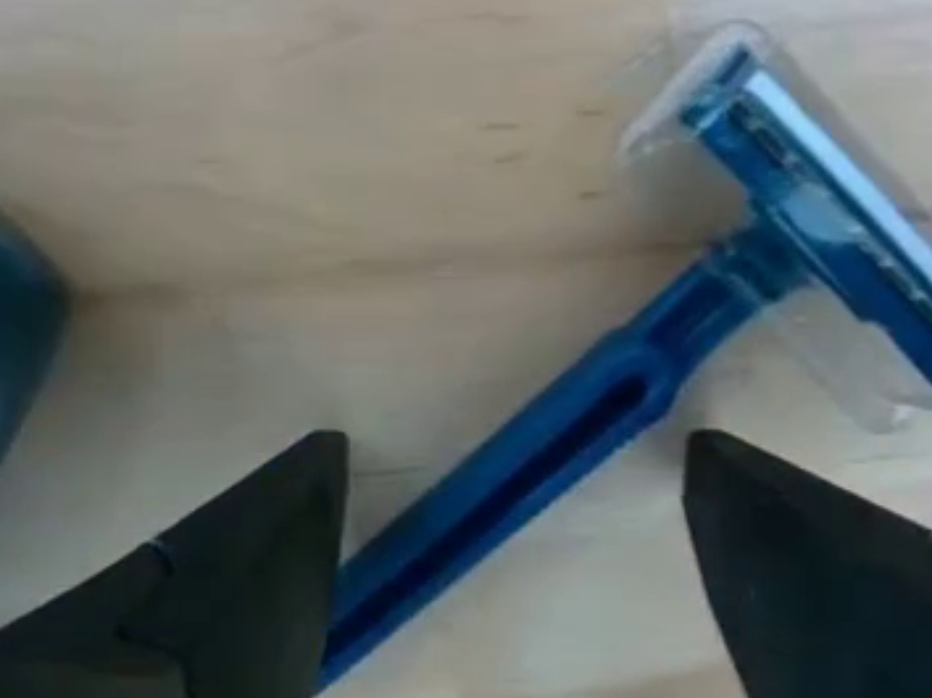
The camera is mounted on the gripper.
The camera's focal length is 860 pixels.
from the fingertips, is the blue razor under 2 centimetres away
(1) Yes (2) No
2
